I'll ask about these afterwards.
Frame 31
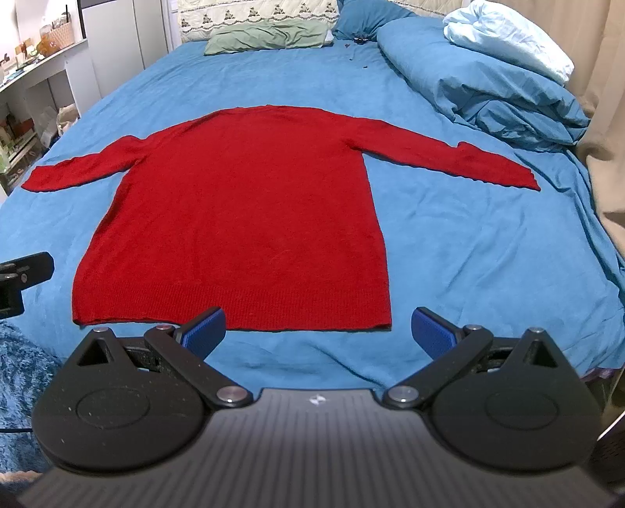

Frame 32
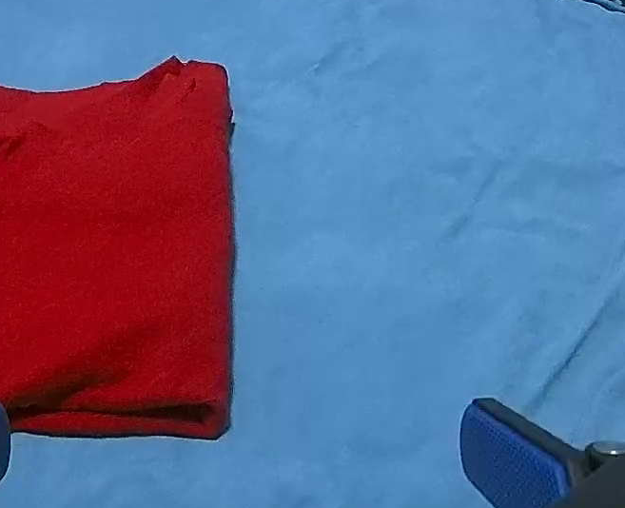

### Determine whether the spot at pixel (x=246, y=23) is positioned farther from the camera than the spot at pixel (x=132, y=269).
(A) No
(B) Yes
B

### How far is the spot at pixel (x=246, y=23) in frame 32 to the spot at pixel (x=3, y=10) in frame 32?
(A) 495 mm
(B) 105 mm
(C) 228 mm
C

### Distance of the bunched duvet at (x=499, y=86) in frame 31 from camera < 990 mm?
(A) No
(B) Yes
B

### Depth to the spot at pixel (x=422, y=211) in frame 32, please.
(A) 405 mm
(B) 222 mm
A

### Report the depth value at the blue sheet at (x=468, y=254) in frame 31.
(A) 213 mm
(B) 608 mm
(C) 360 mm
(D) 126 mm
C

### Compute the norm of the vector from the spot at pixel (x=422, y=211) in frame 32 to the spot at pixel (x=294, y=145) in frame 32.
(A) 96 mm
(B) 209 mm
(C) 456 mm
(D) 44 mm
A

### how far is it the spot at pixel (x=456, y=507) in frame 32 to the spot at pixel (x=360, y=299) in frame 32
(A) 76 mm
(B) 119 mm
B

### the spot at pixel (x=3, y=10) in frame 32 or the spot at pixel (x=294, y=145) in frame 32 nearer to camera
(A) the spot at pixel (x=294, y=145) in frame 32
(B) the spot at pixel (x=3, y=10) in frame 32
A

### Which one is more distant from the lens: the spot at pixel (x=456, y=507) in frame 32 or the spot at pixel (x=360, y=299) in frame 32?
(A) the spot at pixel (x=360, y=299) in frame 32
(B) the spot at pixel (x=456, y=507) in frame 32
A

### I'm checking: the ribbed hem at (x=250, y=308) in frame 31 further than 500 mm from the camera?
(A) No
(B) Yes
A

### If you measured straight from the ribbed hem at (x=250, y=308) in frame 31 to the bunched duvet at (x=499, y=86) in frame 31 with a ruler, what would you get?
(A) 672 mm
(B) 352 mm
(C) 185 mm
A

